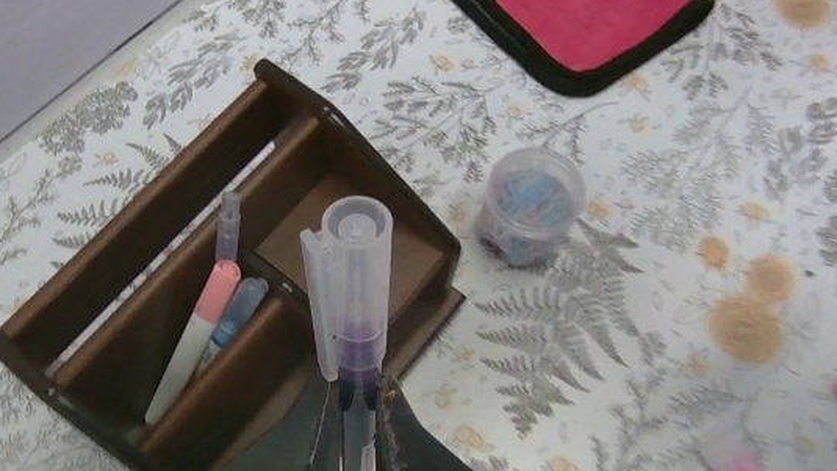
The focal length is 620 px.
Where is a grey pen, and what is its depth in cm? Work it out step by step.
Location: (230, 221)
Edges: (226, 261), (230, 192)
Size in the image = √((230 - 226)² + (261 - 192)²) = 69 px
True size ≈ 3.2 cm
Distance = focal length × true size / size in the image = 620 × 3.2 / 69 = 28.8 cm
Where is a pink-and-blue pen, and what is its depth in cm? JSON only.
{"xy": [201, 330], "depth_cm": 29.2}
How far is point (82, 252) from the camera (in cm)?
27.7
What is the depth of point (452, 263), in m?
0.33
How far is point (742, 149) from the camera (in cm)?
43.5
